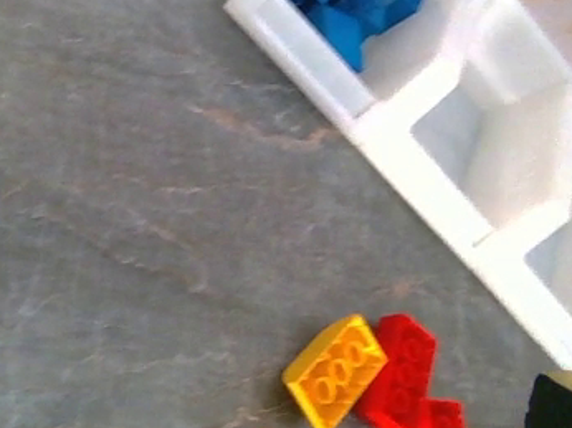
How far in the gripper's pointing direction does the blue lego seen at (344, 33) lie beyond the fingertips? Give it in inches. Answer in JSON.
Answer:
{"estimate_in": 13.6}
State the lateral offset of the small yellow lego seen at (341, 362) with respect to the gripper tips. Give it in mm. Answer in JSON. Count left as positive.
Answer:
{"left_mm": -74}
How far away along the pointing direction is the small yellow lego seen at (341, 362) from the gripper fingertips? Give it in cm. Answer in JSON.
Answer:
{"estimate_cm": 19.9}
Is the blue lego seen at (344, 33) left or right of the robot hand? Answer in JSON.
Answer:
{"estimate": "right"}
